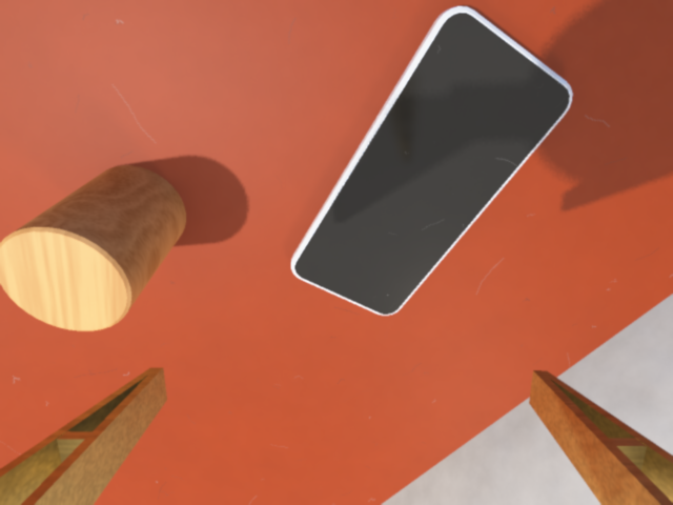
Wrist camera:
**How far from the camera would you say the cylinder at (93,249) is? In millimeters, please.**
135 millimeters

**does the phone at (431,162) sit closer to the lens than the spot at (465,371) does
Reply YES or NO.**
YES

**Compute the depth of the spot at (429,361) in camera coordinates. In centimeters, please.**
26.4 centimeters

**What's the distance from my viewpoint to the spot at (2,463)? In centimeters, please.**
32.0 centimeters

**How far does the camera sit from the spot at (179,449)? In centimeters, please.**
31.3 centimeters

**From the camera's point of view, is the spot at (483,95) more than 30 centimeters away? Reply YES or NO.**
NO

